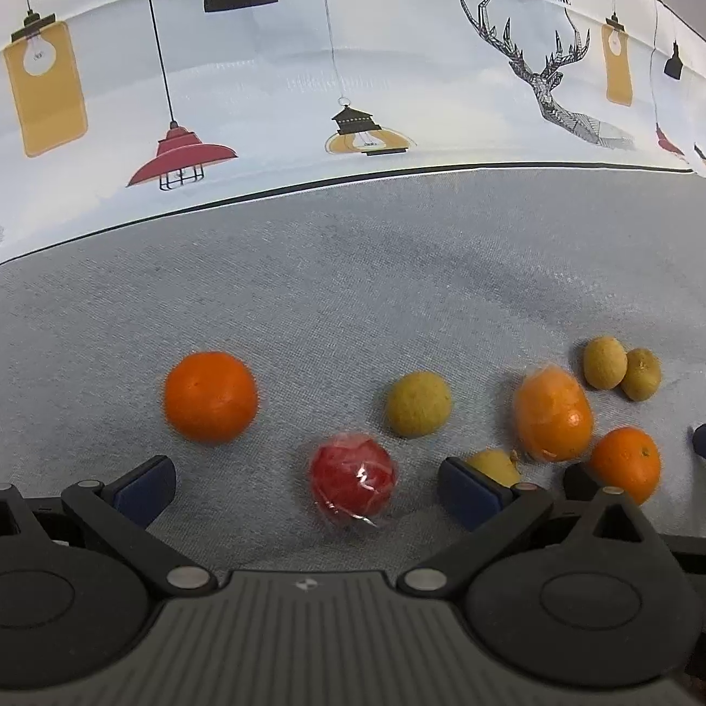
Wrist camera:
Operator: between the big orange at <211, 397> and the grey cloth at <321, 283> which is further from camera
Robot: My answer is the grey cloth.
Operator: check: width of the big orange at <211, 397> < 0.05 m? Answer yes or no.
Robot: yes
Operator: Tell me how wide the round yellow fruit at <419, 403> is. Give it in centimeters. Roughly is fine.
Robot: Somewhere near 3 cm.
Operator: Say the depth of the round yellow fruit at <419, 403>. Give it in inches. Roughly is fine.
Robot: Roughly 6 in.
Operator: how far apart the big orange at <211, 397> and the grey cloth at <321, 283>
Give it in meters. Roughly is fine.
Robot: ~0.09 m
